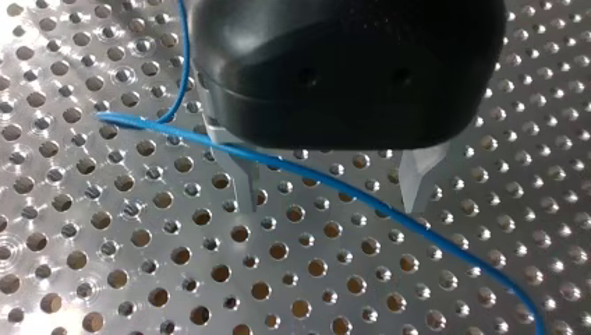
What is the distance between the spot at pixel 545,113 and the spot at pixel 527,110, measured point to point, in inches?
=> 0.4 inches
What is the distance between the spot at pixel 449,237 and the spot at pixel 547,94, measured point to point, in inches?
=> 4.3 inches
What is the distance between the spot at pixel 289,224 and the spot at pixel 239,282, measured point to point, in inches?
=> 1.4 inches
Which one is more in the foreground, the spot at pixel 547,94 or the spot at pixel 289,224?
=> The spot at pixel 289,224
So which is further, the spot at pixel 527,110 or the spot at pixel 537,296?
=> The spot at pixel 527,110
How far off is the spot at pixel 545,113 from whoever took this picture, in inches?
=> 9.5 inches
